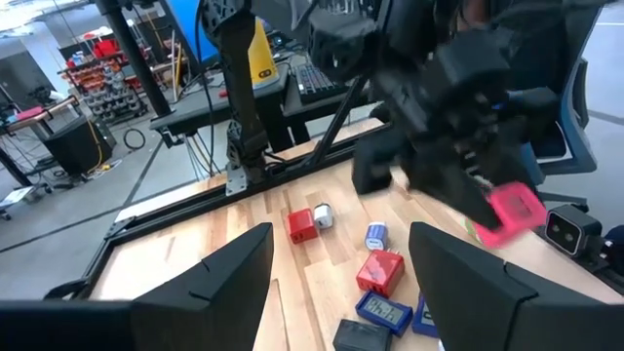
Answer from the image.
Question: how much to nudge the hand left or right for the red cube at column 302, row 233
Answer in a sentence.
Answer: The side offset from the fingertips to the red cube at column 302, row 233 works out to 3.2 centimeters to the left.

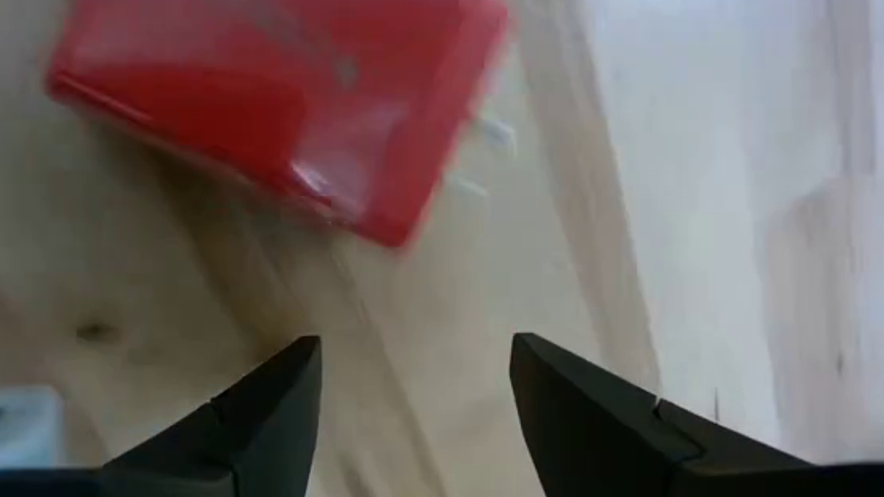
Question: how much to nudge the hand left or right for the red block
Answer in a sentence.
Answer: The side offset from the fingertips to the red block works out to 2.2 centimeters to the left.

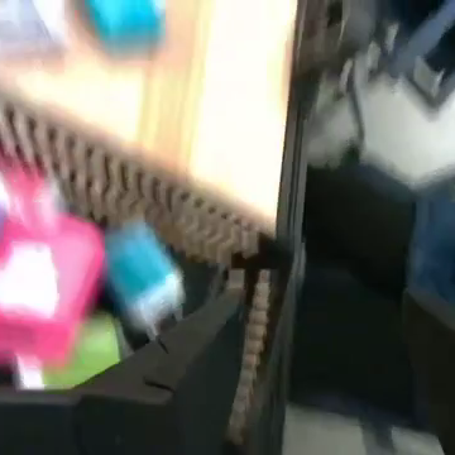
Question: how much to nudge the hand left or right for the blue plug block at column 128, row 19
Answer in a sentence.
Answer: The side offset from the fingertips to the blue plug block at column 128, row 19 works out to 9.4 centimeters to the left.

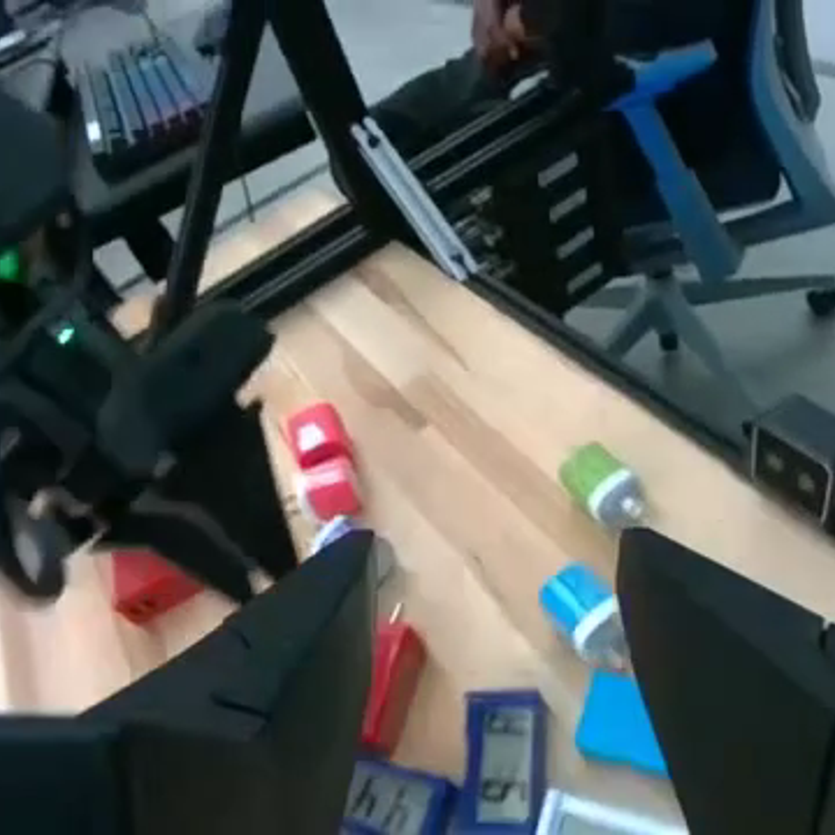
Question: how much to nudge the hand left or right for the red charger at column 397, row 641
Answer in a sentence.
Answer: The side offset from the fingertips to the red charger at column 397, row 641 works out to 2.8 centimeters to the left.

